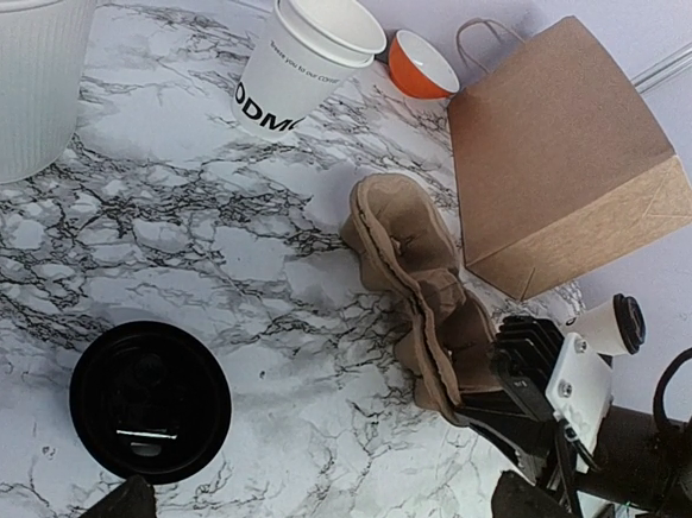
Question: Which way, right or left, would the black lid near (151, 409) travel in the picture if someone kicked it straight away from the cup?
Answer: left

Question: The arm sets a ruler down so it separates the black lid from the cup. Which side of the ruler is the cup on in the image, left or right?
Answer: right

